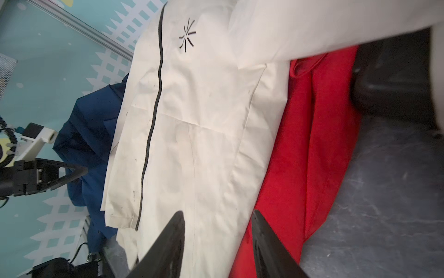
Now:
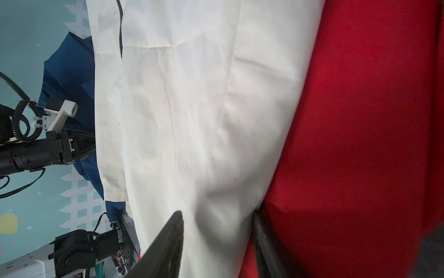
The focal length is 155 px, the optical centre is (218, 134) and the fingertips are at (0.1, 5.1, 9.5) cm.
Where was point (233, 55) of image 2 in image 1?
[238, 150]
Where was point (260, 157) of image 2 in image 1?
[248, 200]
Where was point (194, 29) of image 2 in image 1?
[218, 128]
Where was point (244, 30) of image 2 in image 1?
[244, 142]
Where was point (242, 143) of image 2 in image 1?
[240, 192]
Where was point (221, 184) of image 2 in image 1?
[228, 212]
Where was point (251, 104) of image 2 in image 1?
[245, 174]
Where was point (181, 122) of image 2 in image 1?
[202, 173]
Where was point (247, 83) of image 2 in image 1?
[243, 164]
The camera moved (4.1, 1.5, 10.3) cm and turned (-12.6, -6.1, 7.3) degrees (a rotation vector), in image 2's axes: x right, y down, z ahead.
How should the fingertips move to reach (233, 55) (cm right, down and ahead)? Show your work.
In image 1: (238, 150)
Lens distortion: small, but non-square pixels can throw off triangulation
Estimated depth ≈ 8.1 cm
Right of the camera ≈ 0.8 cm
Down from the camera ≈ -3.9 cm
Offset = (right, down, depth) - fingertips = (0.8, -3.9, 8.1) - (0.1, 5.1, 9.5) = (0.7, -9.0, -1.4) cm
Would the fingertips close on that exact spot? no
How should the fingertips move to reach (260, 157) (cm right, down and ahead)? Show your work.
In image 1: (248, 200)
Lens distortion: small
Without the rotation = (248, 200) rotated by (12.6, 6.1, -7.3) degrees = (269, 159)
Parallax in x = 269 - 260 = 9 px, too small to triangulate
Estimated depth ≈ 8.3 cm
Right of the camera = (x - centre x) × depth / focal length = (260 - 218) × 8.3 / 155 = 2.2 cm
Down from the camera = (y - centre y) × depth / focal length = (157 - 134) × 8.3 / 155 = 1.2 cm
Offset = (right, down, depth) - fingertips = (2.2, 1.2, 8.3) - (0.1, 5.1, 9.5) = (2.1, -3.9, -1.2) cm
Would the fingertips close on that exact spot? no
